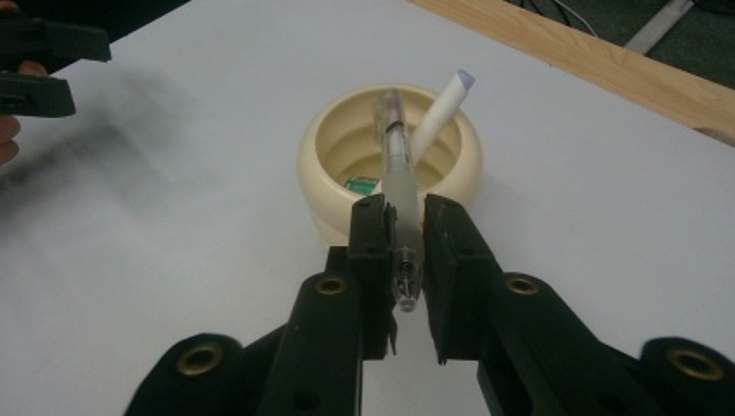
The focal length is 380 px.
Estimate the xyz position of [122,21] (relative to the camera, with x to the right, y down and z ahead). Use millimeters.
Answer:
(-309, -235, 472)

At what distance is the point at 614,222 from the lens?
0.28 metres

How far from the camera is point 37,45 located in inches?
10.87

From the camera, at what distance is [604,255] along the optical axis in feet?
0.86

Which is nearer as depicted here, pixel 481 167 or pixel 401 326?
pixel 481 167

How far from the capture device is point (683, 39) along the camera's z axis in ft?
4.35

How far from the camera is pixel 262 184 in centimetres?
31.3

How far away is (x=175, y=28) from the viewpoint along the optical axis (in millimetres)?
438

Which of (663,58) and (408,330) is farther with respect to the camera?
(663,58)

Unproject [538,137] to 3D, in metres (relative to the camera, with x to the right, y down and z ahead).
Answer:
(0.146, -0.060, 0.320)

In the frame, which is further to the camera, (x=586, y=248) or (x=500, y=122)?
(x=500, y=122)

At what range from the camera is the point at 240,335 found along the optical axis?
25.0cm

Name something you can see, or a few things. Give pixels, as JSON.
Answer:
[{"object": "clear pen", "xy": [394, 174]}]

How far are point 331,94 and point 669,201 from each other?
0.962 feet

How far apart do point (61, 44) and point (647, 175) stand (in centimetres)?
46.4

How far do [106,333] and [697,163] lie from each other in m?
0.46

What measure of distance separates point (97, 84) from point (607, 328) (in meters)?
0.51

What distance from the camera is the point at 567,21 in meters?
1.43
